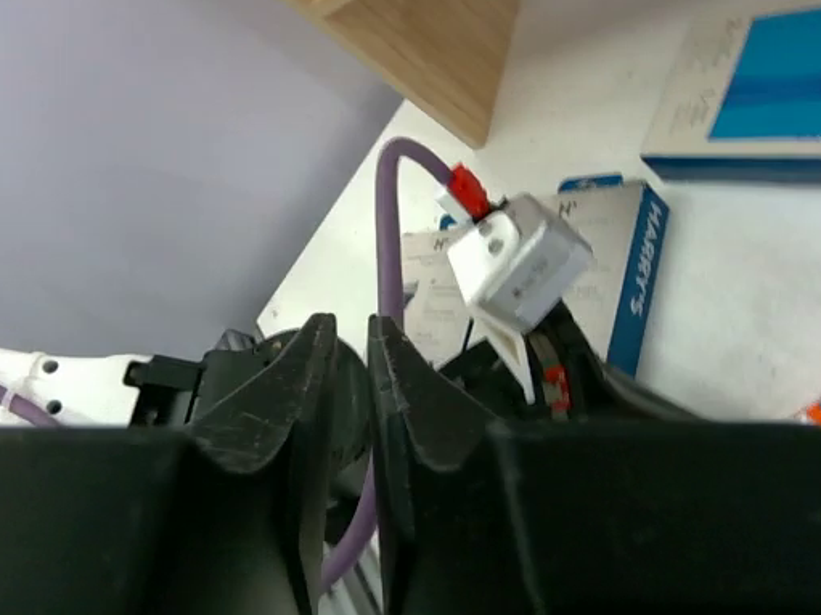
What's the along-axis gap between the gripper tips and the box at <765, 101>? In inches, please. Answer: 8.3 in ahead.
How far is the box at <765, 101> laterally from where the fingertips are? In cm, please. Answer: For the box at <765, 101>: 24.1 cm right.
